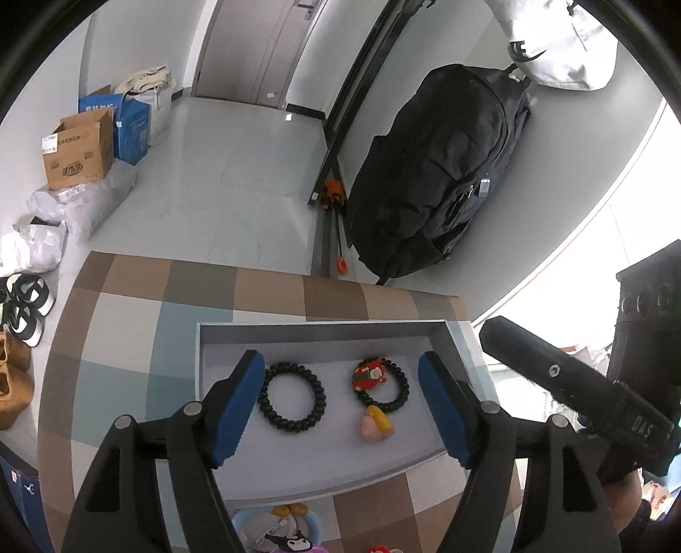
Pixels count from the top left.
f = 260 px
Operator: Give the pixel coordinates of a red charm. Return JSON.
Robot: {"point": [368, 374]}
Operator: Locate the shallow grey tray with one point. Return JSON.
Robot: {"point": [298, 330]}
